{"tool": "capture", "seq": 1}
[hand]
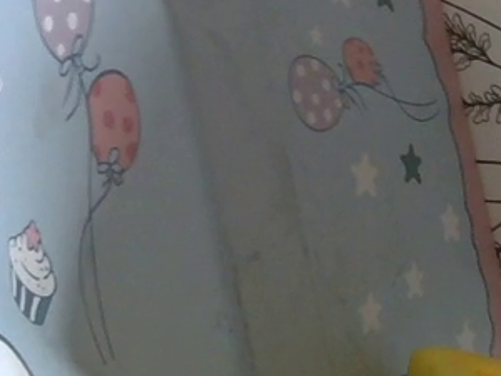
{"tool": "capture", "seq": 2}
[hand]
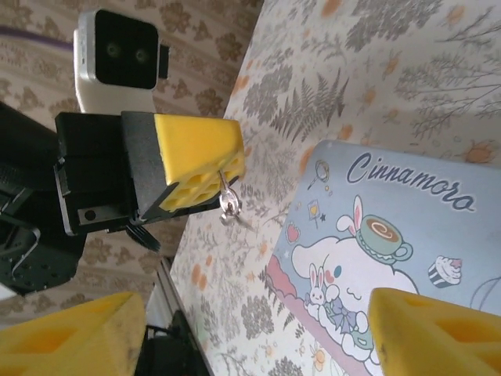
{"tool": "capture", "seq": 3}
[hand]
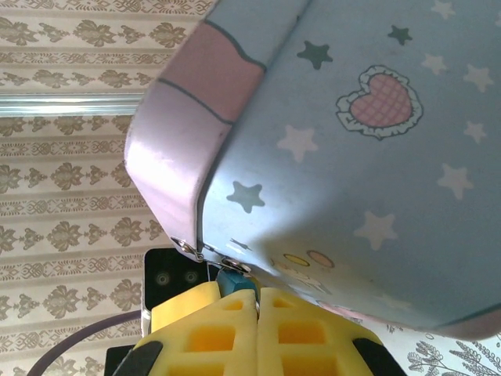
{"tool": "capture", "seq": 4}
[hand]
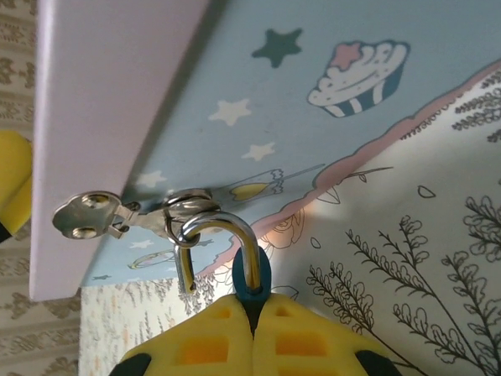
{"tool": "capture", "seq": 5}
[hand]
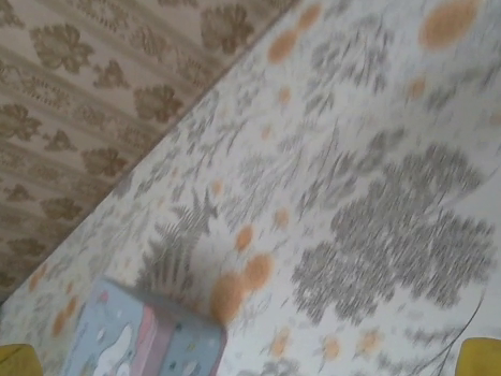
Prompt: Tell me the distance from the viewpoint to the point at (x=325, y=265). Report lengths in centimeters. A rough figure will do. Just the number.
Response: 31

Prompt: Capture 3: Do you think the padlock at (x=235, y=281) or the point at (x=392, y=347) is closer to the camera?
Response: padlock at (x=235, y=281)

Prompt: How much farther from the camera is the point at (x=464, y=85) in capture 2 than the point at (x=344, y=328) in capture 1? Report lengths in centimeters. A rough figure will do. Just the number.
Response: 15

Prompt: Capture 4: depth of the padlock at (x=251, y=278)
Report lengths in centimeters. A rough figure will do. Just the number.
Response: 9

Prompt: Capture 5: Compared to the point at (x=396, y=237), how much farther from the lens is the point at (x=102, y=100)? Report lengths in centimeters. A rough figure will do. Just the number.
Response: 28

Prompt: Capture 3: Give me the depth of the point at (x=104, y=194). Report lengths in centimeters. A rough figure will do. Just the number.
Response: 72

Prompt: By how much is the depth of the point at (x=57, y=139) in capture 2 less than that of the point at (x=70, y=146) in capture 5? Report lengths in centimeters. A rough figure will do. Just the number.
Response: 39

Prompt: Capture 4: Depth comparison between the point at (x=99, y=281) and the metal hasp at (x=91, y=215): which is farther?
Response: point at (x=99, y=281)

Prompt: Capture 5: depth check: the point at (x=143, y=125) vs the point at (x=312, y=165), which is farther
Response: point at (x=143, y=125)

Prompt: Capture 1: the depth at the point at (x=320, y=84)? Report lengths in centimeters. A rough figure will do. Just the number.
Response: 10

